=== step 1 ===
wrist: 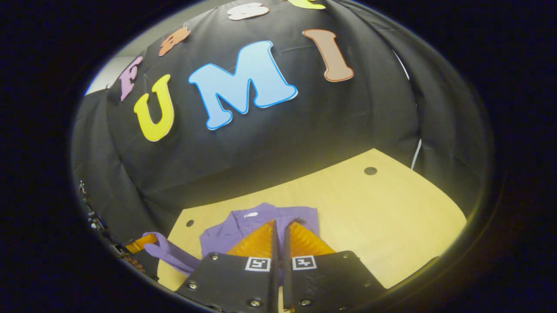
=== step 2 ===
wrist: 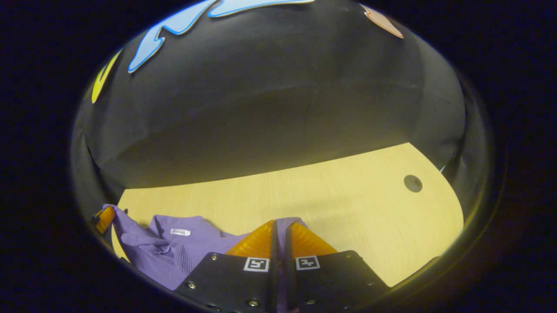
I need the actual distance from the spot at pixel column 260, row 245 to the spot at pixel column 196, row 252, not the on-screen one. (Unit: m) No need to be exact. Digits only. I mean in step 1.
0.48
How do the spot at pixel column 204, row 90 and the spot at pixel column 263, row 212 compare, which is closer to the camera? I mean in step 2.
spot at pixel column 204, row 90
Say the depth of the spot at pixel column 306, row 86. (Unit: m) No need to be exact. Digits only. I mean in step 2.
0.17
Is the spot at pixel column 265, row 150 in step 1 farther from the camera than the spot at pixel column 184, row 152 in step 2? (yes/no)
yes
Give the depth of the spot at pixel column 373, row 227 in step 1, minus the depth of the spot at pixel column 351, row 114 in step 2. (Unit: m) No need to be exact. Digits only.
0.05
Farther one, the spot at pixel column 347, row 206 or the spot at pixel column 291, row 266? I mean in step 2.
spot at pixel column 347, row 206
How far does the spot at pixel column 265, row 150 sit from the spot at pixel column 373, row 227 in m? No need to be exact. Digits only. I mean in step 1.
0.45
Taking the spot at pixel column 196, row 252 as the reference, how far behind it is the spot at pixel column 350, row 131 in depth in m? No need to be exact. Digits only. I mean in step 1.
0.18
